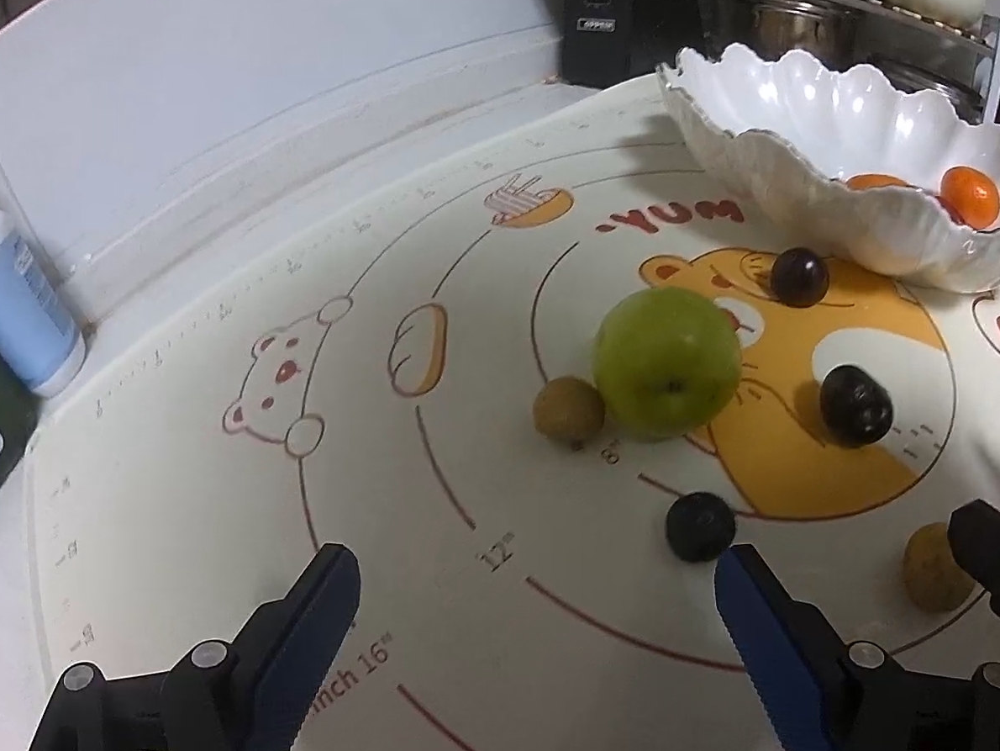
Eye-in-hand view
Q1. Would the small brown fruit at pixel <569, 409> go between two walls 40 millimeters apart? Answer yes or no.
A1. yes

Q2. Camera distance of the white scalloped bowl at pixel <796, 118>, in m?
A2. 0.317 meters

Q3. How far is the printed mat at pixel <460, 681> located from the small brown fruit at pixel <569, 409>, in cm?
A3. 8.9 centimeters

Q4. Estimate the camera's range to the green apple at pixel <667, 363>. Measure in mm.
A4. 147 millimeters

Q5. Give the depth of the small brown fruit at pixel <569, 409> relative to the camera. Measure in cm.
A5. 16.4 centimeters

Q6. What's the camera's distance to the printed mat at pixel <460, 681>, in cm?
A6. 12.9 centimeters

